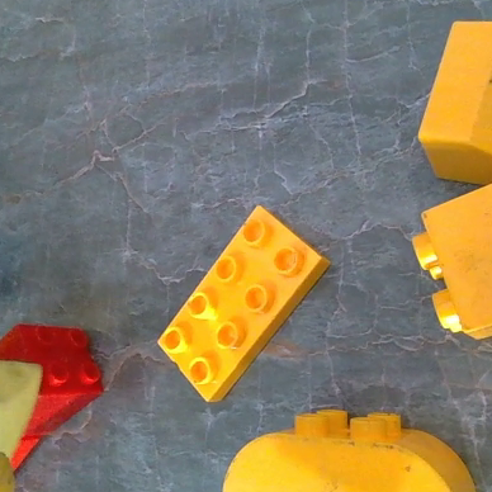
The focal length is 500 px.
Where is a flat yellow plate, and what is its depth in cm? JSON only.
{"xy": [241, 302], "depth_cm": 16.9}
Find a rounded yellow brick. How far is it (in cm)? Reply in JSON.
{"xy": [351, 473], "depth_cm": 12.2}
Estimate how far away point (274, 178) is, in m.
0.181
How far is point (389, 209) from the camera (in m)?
0.159
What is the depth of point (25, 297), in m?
0.239
